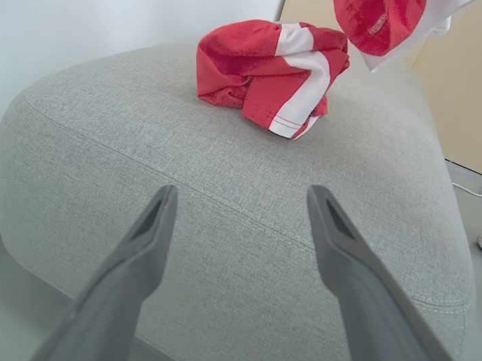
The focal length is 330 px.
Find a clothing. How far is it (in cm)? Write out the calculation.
Pixel: (269, 64)
Endpoints: (206, 35), (326, 91)
Size in the image = sqrt((326 - 206)^2 + (91 - 35)^2) = 132 px
Physical size: about 13.2 cm
Depth = focal length * physical size / size in the image = 330 * 13.2 / 132 = 33.0 cm
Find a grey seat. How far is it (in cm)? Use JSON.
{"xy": [111, 134], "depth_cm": 31.9}
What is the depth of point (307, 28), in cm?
33.4
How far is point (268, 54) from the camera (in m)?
0.337
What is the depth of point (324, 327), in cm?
27.9
